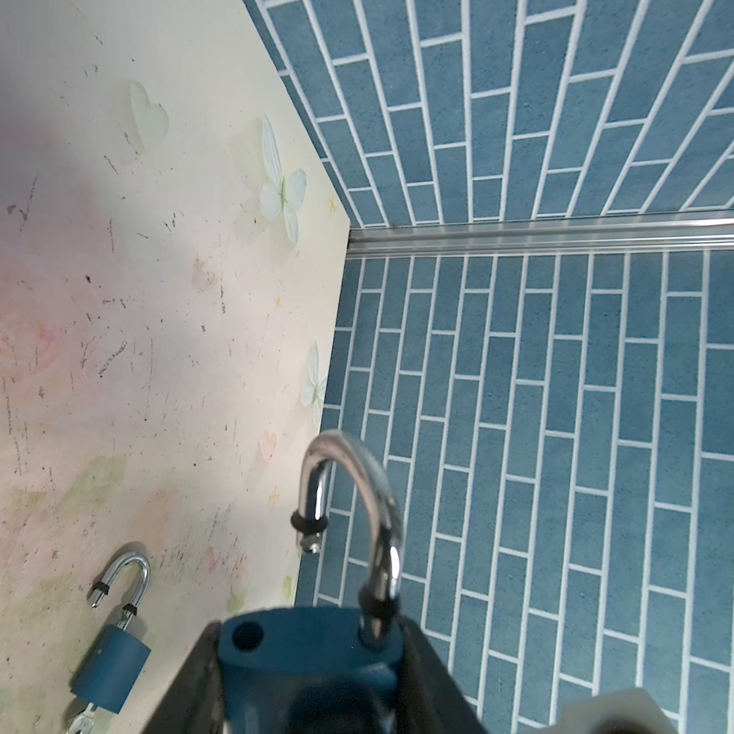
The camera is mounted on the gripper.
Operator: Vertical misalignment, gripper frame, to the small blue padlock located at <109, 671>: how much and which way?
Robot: Down: 17.6 cm.
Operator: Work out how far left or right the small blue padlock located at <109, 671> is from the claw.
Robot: Left: 12.5 cm.
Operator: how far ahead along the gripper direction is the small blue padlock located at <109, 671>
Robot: About 10.5 cm.
